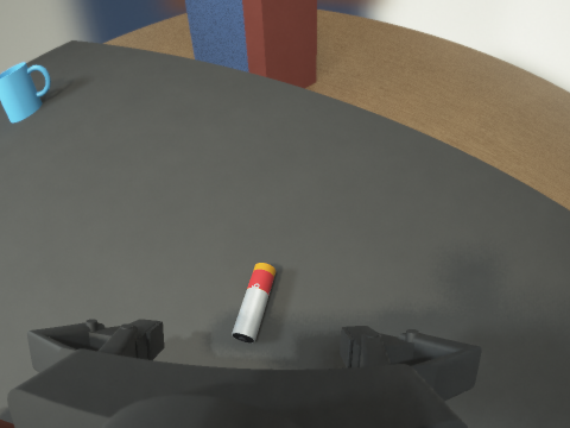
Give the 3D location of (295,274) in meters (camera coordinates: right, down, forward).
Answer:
(0.007, 0.040, 0.213)

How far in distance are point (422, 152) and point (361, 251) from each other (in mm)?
148

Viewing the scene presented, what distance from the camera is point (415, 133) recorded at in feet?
1.08

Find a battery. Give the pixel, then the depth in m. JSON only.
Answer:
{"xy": [254, 303], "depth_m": 0.182}

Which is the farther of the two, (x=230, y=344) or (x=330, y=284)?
(x=330, y=284)

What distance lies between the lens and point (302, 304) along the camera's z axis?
0.645 feet

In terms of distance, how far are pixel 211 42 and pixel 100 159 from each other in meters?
2.00

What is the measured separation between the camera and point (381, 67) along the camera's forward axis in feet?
8.11

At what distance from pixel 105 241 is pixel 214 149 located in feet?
0.46

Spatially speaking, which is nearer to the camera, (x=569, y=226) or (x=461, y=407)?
(x=461, y=407)

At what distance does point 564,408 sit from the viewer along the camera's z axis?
12.7 centimetres

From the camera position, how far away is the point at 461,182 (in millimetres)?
274

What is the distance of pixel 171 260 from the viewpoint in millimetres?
220

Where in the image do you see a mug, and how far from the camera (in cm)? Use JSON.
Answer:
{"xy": [20, 90], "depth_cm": 39.2}

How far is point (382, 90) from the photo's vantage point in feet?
6.99

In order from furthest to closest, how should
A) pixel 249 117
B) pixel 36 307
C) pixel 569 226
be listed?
1. pixel 249 117
2. pixel 569 226
3. pixel 36 307

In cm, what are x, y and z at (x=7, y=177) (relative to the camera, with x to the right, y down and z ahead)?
(-35.7, -4.7, 30.3)

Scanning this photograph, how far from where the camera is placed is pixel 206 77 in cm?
44.6

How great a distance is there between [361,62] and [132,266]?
2802 millimetres
